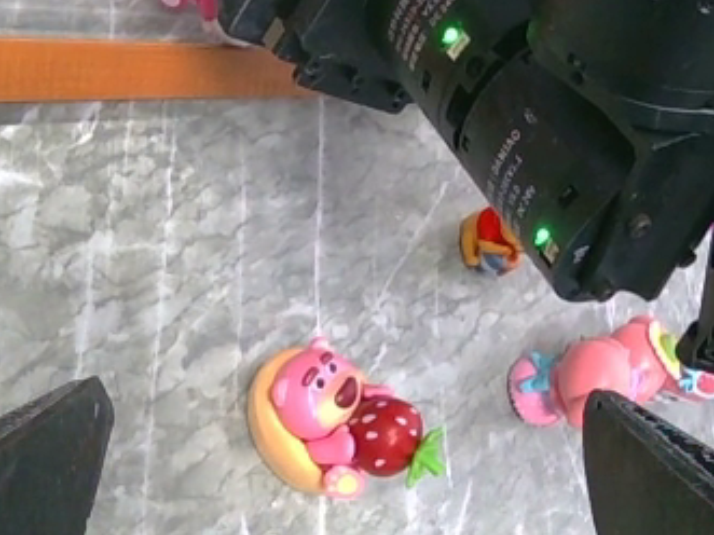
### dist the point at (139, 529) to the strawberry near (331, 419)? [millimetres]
Approx. 78mm.

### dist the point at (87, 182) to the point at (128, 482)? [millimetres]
Approx. 111mm.

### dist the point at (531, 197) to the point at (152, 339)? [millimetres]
Approx. 169mm.

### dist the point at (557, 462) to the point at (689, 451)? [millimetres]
Approx. 360mm.

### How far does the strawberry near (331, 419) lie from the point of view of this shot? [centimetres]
Approx. 31.6cm.

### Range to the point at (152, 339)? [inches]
Approx. 12.4in.

